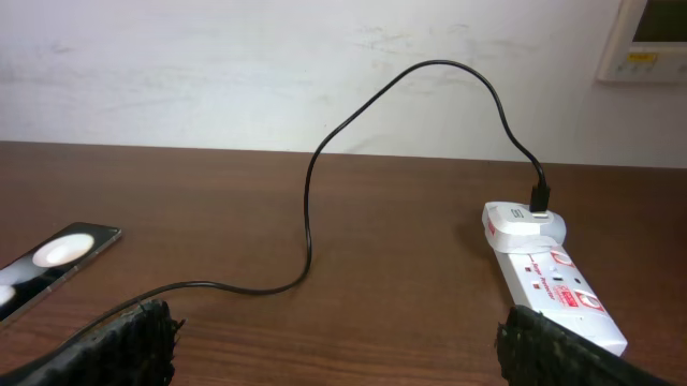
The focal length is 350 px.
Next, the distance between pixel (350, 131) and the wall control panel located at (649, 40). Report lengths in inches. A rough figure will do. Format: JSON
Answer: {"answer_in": 18}
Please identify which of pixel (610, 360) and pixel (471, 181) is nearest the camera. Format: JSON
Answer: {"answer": "pixel (610, 360)"}
